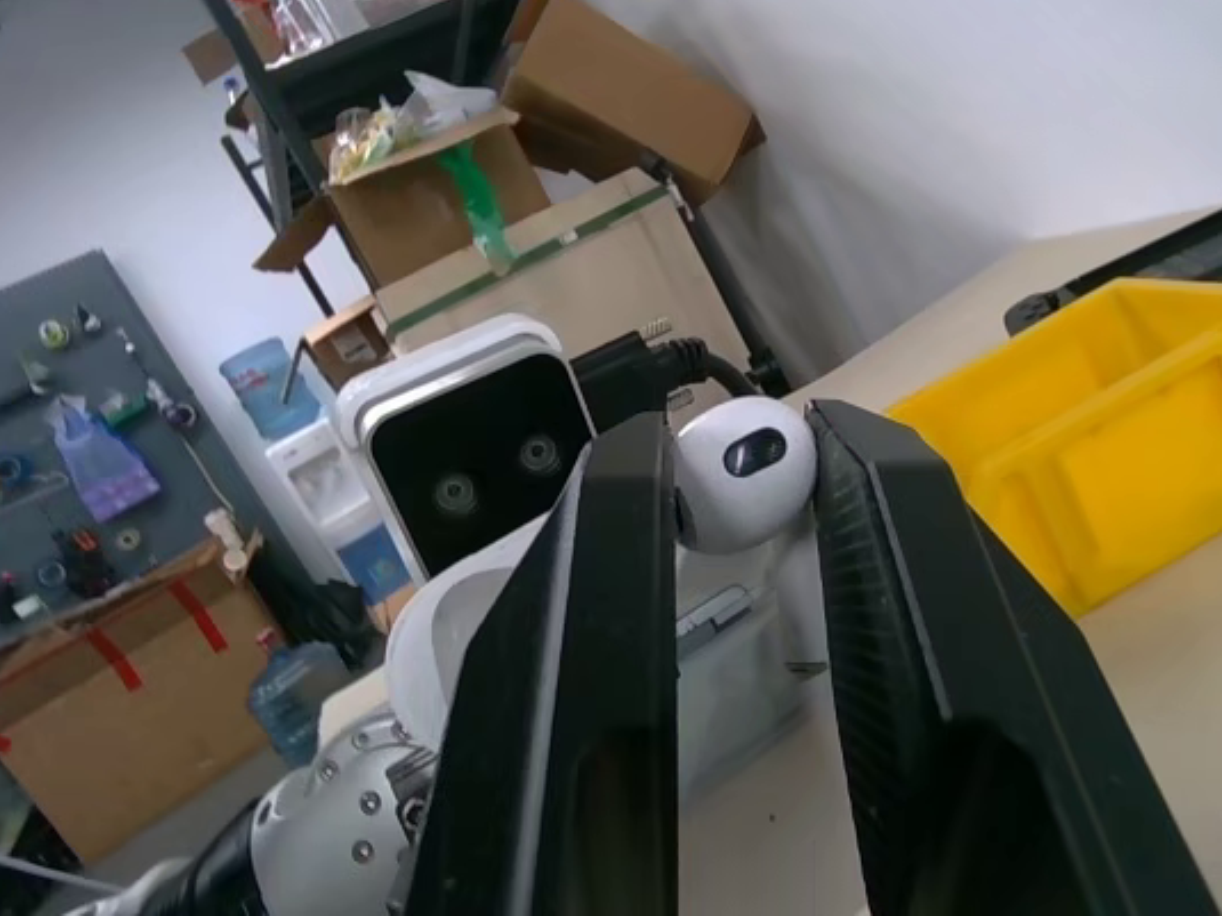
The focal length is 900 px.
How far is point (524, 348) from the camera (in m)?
0.179
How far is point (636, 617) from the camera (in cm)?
6.5
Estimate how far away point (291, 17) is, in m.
1.439
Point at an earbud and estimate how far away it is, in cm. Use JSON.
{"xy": [748, 453], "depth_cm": 9.5}
